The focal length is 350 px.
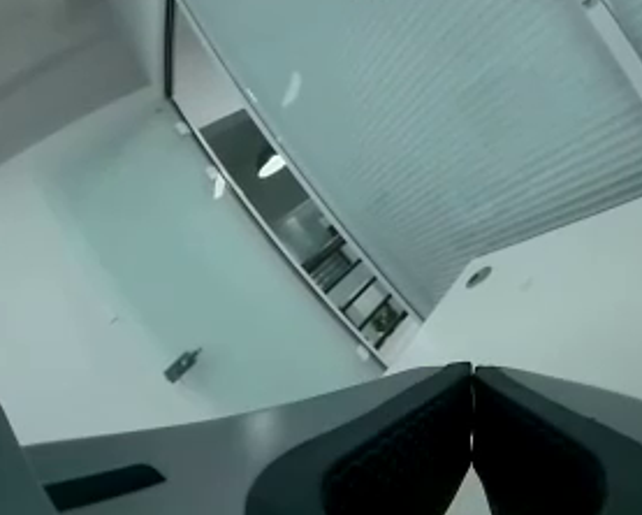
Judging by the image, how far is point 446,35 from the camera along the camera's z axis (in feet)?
1.860

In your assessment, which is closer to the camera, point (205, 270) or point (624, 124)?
point (624, 124)

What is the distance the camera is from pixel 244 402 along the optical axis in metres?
1.928

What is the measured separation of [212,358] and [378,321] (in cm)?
108.9

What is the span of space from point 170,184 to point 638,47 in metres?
2.191

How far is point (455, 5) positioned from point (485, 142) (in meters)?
0.292

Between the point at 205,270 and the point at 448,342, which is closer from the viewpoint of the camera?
the point at 448,342

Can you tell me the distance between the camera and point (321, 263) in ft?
8.005

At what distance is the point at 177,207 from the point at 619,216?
6.830 feet

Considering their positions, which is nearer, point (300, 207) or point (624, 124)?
point (624, 124)

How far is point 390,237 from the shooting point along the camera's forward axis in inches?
45.28

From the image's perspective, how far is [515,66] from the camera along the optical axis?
494 mm

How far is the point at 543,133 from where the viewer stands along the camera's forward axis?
532mm

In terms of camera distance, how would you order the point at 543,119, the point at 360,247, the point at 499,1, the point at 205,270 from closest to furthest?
1. the point at 499,1
2. the point at 543,119
3. the point at 360,247
4. the point at 205,270

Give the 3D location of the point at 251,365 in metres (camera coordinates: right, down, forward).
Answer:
(-0.380, 0.564, 1.976)

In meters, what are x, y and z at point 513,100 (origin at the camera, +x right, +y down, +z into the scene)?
(0.345, -0.295, 0.541)

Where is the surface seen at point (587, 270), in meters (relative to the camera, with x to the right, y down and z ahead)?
(0.353, 0.032, 0.385)

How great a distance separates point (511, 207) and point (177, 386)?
1.818 meters

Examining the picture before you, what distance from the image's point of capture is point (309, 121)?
3.590 feet

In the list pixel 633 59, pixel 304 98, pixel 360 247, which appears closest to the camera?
pixel 633 59

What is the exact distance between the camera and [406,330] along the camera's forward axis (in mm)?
2435

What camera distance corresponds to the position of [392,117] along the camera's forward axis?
812 mm

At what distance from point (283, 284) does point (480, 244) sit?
4.599 ft
